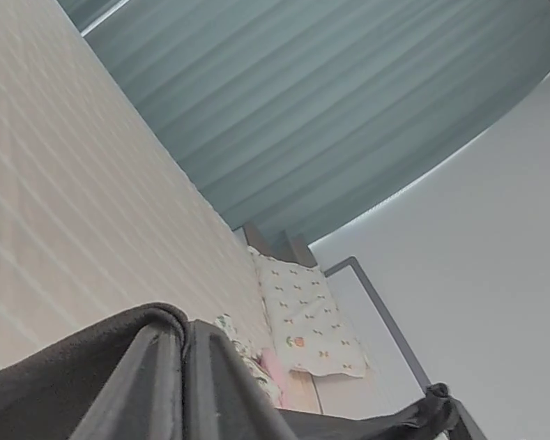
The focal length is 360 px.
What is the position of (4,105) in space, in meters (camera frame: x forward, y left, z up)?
(0.551, 0.523, 0.208)

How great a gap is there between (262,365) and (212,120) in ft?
4.123

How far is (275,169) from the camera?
2.052 meters

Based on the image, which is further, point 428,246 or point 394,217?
point 394,217

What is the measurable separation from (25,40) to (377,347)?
5.717ft

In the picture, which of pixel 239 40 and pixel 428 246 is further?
pixel 428 246

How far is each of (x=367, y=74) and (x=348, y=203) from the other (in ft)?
2.556

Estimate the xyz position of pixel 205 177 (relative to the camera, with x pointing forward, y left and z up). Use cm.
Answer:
(198.9, 38.4, 23.2)

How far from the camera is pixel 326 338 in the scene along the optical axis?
1.543m

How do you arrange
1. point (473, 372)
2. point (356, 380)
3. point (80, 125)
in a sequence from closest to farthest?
point (80, 125) < point (473, 372) < point (356, 380)

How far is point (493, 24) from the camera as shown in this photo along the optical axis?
6.216ft

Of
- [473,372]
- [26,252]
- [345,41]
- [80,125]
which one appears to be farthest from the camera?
[345,41]

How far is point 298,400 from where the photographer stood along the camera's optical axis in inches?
53.97

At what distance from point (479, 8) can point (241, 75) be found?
4.879 ft

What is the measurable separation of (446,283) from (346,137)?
36.35 inches

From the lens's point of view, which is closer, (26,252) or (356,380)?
(26,252)

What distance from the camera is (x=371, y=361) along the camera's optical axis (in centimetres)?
156.2

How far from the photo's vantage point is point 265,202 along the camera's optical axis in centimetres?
215.4

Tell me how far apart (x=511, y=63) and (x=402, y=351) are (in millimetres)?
1840

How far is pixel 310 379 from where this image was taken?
1.598 meters

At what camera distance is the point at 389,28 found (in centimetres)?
177.4

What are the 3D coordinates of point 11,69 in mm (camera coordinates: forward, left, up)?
(621, 586, 325)

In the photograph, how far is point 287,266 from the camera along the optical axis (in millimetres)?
1924
